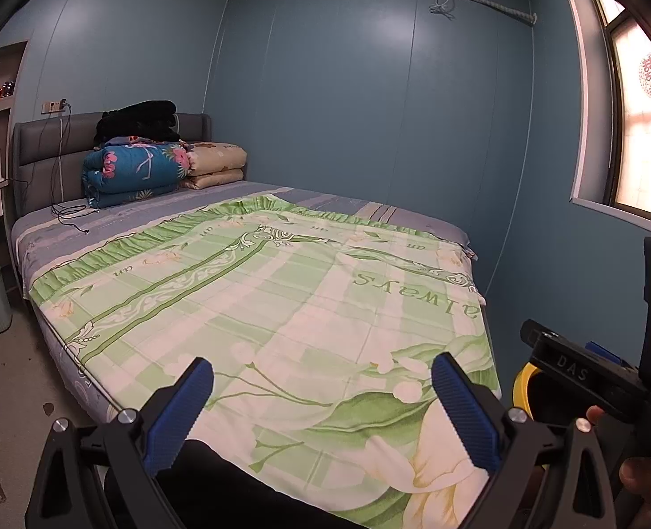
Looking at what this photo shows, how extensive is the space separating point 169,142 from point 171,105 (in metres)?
0.263

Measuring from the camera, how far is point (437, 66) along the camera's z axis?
137.8 centimetres

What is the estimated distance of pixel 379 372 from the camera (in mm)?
396

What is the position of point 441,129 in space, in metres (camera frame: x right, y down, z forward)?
(0.761, -0.899, 1.532)

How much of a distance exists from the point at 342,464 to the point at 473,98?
78.10 inches

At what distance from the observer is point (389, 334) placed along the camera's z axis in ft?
1.617

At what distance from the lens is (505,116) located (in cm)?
130.6

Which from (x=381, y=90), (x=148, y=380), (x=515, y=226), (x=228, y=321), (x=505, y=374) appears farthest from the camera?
(x=381, y=90)

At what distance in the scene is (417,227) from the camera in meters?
1.358

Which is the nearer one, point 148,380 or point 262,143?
point 148,380

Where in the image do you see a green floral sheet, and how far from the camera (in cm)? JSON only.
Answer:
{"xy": [277, 300], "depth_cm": 56.5}

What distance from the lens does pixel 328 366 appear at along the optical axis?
39.6 centimetres

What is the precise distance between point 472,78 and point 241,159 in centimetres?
184.7

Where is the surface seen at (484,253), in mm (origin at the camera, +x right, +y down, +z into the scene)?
(1096, -90, 1660)

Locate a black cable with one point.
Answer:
(66, 210)

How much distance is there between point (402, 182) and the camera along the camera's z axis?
1761mm

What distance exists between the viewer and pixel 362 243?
0.928m

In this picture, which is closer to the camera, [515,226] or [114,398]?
[114,398]

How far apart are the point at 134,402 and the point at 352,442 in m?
0.282
